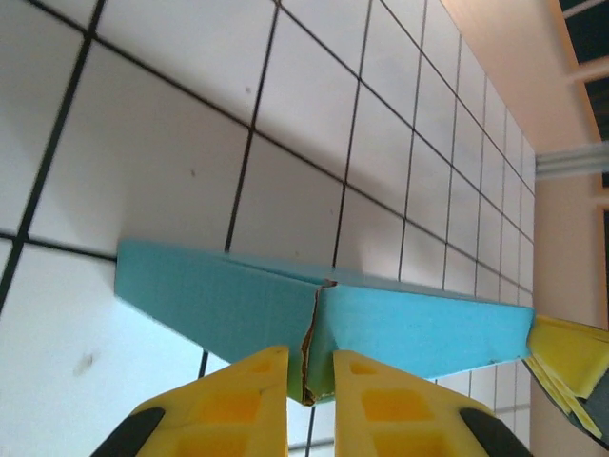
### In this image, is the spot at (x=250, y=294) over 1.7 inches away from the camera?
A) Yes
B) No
A

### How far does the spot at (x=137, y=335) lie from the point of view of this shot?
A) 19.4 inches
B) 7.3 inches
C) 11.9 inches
B

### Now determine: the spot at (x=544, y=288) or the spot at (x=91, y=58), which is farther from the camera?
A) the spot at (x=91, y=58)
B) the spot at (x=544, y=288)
B

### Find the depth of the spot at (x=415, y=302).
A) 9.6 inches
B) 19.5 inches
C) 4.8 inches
C

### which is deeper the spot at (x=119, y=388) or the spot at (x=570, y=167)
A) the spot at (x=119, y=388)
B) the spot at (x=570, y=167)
B

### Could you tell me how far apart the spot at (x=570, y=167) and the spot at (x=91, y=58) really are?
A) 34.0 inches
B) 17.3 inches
A

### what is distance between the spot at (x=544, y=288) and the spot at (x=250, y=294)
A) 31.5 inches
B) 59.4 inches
A

